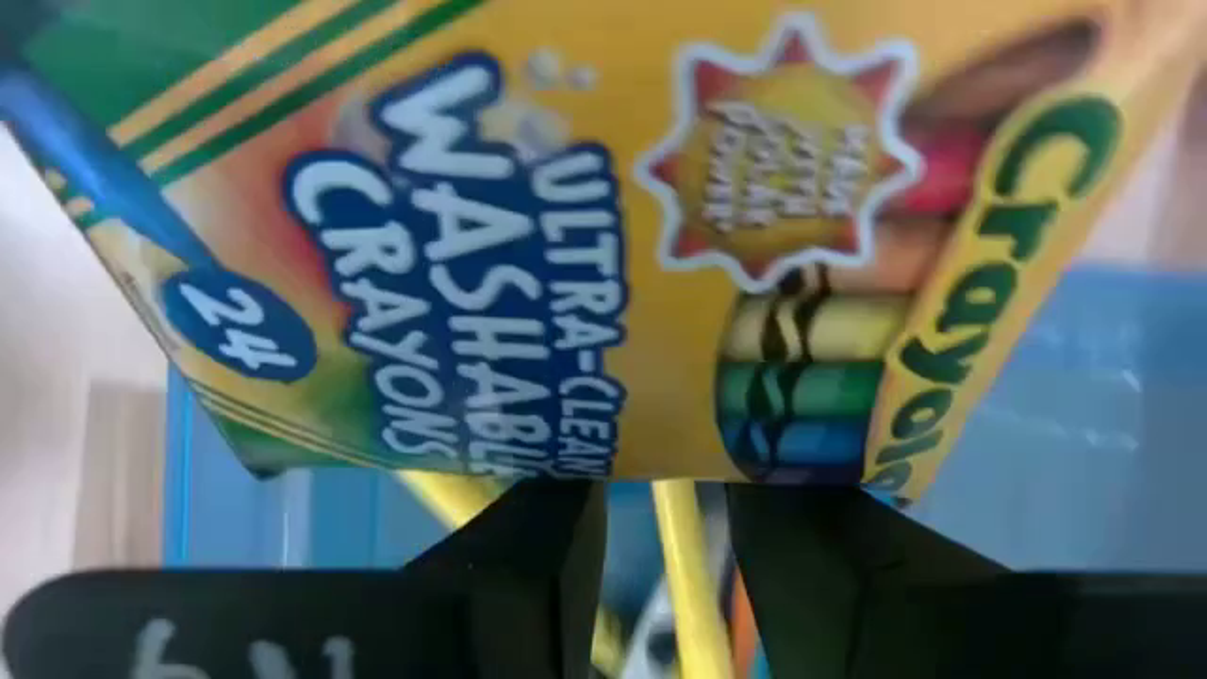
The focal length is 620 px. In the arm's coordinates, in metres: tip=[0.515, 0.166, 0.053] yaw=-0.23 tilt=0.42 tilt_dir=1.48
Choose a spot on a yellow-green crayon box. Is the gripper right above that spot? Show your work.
Yellow-green crayon box: pixel (623, 227)
Going straight down, the gripper lands at: (668, 447)
Offset right in the picture ≈ -0.006 m
Offset up in the picture ≈ 0.024 m
Picture right, in the arm's axes = (cos(yaw), sin(yaw)) = (cos(-0.23), sin(-0.23)) = (0.974, -0.228)
Picture up, in the arm's axes = (-sin(yaw), cos(yaw)) = (0.228, 0.974)
Move = offset right × picture right + offset up × picture up = -0.006 × (0.974, -0.228) + 0.024 × (0.228, 0.974) = (0.000, 0.025) m
Goal = tip + move = (0.515, 0.166) + (0.000, 0.025) = (0.515, 0.191) m
Length of the move = √(0.000² + 0.025²) = 0.025 m
Lined up (within 0.02 m)? 0.025 ≥ 0.02, so no
